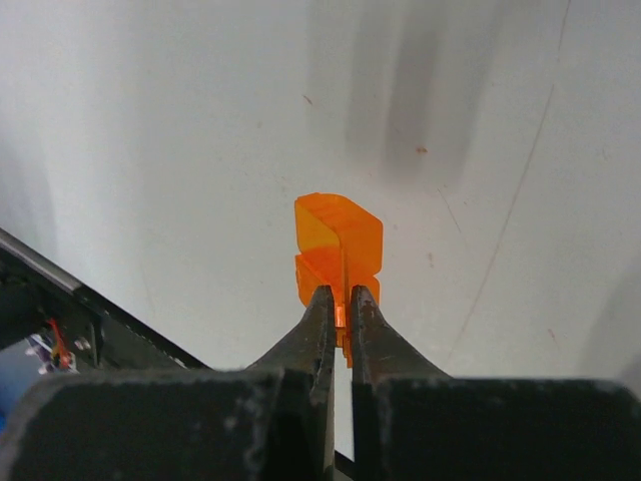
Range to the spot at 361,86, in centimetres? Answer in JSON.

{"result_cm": 21.9}

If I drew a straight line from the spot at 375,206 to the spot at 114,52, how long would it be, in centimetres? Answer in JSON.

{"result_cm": 21.4}

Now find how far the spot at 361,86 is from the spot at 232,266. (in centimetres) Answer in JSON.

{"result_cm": 16.1}

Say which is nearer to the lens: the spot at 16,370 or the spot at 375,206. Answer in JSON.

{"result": "spot at 375,206"}

